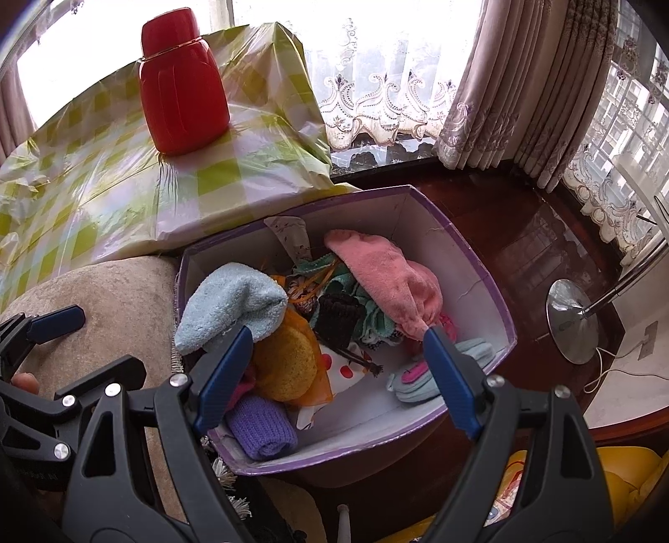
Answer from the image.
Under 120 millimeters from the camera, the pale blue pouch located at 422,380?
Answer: no
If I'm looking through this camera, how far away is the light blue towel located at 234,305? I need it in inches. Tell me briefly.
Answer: The light blue towel located at 234,305 is at a depth of 8.1 inches.
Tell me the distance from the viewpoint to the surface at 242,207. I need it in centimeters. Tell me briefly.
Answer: The z-distance from the camera to the surface at 242,207 is 25.6 centimeters.
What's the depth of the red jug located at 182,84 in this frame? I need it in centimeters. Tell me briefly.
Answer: The z-distance from the camera to the red jug located at 182,84 is 22.5 centimeters.
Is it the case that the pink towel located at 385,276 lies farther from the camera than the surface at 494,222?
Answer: no
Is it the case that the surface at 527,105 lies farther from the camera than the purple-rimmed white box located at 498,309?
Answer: yes
